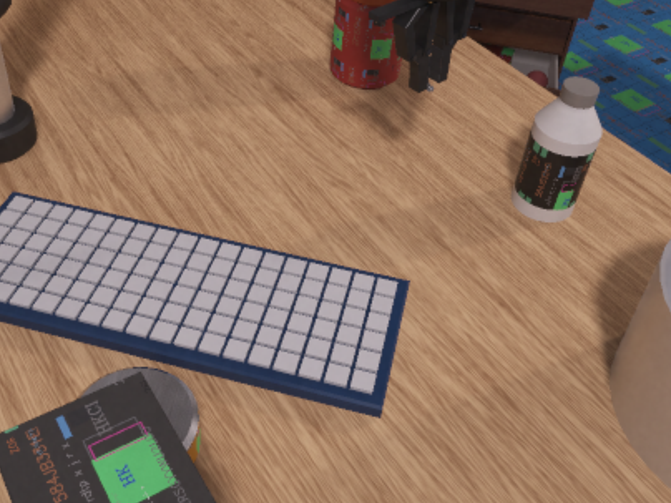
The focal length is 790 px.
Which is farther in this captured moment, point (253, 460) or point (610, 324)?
point (610, 324)

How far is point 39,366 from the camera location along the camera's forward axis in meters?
0.57

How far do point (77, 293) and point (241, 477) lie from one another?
0.644 ft

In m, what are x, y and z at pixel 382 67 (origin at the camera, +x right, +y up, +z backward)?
(0.051, 0.201, -0.854)

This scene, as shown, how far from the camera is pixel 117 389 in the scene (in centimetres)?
36.2

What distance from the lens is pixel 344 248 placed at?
0.69 metres

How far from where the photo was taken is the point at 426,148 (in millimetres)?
807

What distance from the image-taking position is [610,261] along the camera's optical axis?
0.71 m

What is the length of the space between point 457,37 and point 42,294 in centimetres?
38.4

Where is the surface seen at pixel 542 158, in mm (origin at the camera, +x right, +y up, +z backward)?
(181, 82, -700)

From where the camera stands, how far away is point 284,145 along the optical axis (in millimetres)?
791

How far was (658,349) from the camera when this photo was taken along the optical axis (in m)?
0.53

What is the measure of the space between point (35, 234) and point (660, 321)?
18.83 inches

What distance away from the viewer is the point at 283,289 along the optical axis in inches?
24.78

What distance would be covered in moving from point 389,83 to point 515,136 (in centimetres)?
15.1
